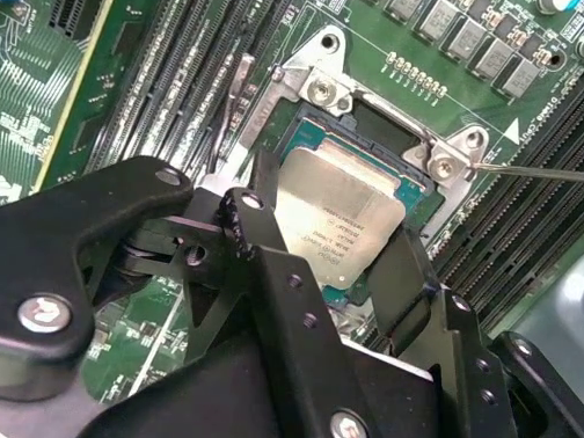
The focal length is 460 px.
> distance from camera to point (542, 252)? Round it.
Roughly 17 cm from the viewpoint.
> distance from camera to point (78, 141)? Round it.
Roughly 13 cm from the viewpoint.
> distance from camera to point (140, 370)? Round it.
Roughly 19 cm from the viewpoint.
> distance from camera to point (320, 94)? Round it.
Roughly 14 cm from the viewpoint.
> distance from camera to point (137, 312)? Round it.
Roughly 18 cm from the viewpoint.
